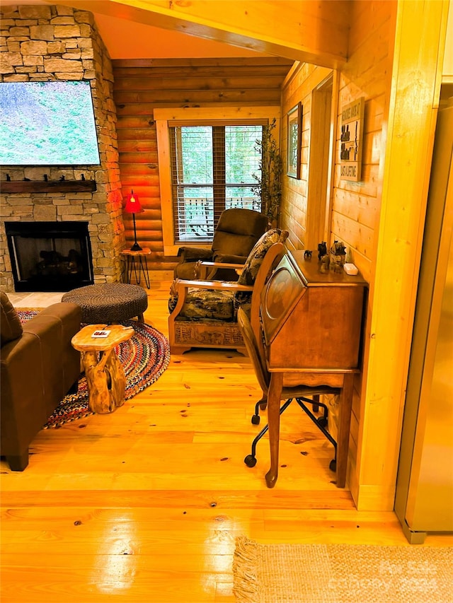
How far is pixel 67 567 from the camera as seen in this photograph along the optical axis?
174 centimetres

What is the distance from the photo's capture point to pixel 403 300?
179cm

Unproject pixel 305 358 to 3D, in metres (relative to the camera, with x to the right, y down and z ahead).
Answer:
(0.36, 0.26, 1.97)

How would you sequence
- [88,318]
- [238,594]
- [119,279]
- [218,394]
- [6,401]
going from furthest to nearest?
[119,279]
[88,318]
[218,394]
[6,401]
[238,594]

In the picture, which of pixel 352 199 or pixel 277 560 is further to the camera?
pixel 352 199

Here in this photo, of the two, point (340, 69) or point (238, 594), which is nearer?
point (238, 594)

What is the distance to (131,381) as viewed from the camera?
3223 mm

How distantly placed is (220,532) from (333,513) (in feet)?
1.74

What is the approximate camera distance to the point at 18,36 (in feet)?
15.1

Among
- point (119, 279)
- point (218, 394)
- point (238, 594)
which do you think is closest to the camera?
point (238, 594)

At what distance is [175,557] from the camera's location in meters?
1.78

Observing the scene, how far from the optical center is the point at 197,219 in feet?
19.6

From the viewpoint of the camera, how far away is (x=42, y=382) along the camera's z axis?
7.83 feet

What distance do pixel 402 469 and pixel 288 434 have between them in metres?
0.79

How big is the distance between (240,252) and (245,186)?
1.46 meters

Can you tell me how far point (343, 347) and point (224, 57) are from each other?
4611 millimetres

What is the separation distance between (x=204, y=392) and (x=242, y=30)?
221 cm

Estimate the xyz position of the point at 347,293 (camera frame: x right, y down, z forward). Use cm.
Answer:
(53, -3, 188)

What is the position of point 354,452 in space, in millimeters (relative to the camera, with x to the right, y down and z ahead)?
(616, 730, 2084)

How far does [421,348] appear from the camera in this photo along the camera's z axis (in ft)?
5.75

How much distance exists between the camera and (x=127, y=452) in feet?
8.02

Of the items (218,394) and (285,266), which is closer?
(285,266)

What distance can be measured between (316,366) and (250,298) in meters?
1.61
